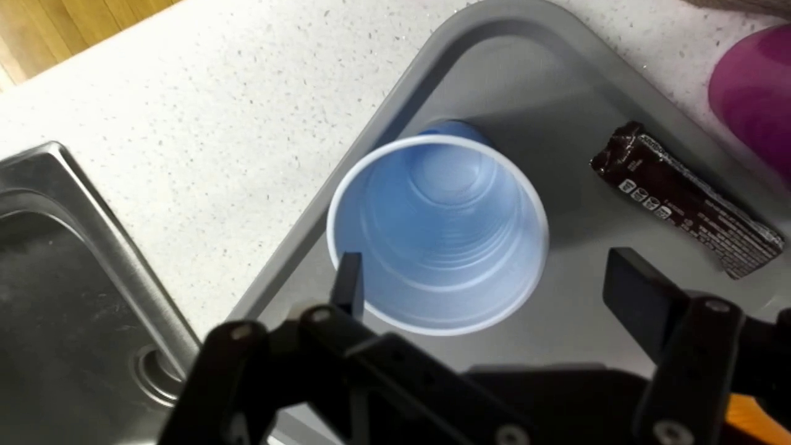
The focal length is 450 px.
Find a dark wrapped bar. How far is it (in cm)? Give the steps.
Position in the image: (685, 201)
Edges: (608, 141), (765, 265)
Span in the image = √((765 - 608)² + (265 - 141)²) = 200 px
Real span ≈ 12.0 cm
Depth = focal length × real span / span in the image = 450 × 12.0 / 200 = 27.0 cm
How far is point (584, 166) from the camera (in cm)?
28.3
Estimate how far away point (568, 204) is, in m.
0.295
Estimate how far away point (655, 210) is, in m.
0.262
